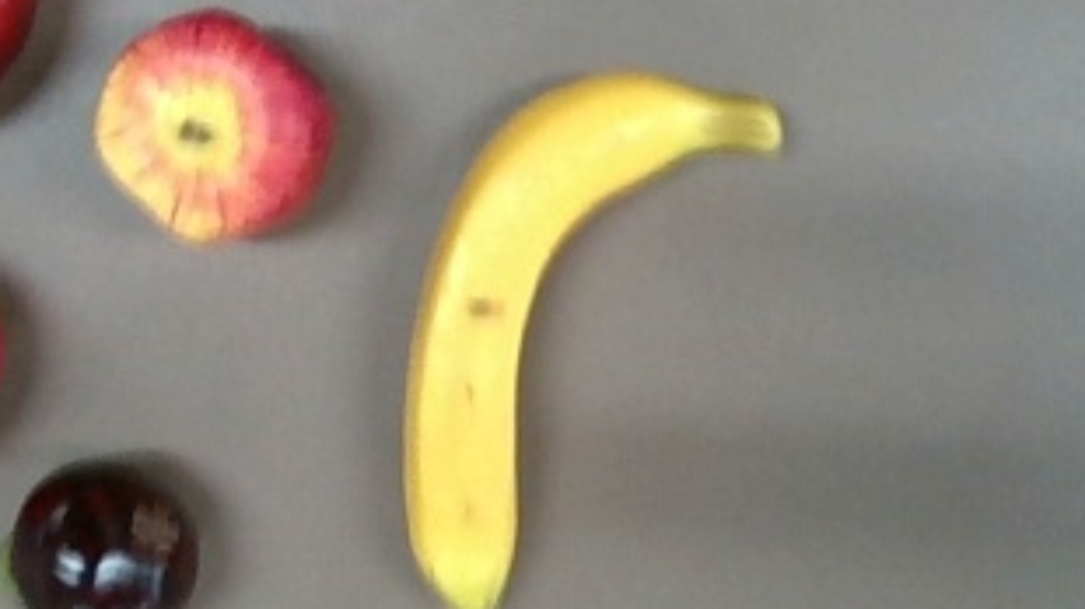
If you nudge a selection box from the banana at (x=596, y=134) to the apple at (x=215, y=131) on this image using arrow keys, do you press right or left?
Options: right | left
left

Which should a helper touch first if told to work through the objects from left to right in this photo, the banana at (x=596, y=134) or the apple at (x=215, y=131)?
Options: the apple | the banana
the apple

